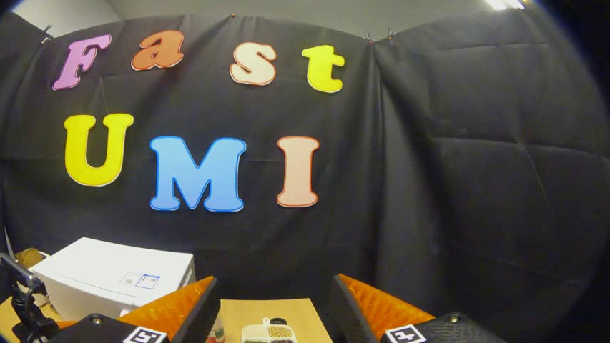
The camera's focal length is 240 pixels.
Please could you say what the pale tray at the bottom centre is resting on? The pale tray is on a light wooden surface.
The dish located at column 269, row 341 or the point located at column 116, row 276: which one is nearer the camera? the point located at column 116, row 276
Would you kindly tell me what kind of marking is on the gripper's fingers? Black and white square markers
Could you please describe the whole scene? A black cloth backdrop hangs behind a light wooden work surface, with large colourful letters on it spelling "Fast UMI". A white box stands at the left, and a pale tray with small contents sits at the bottom centre. Two orange and black gripper fingers reach in from the lower edge.
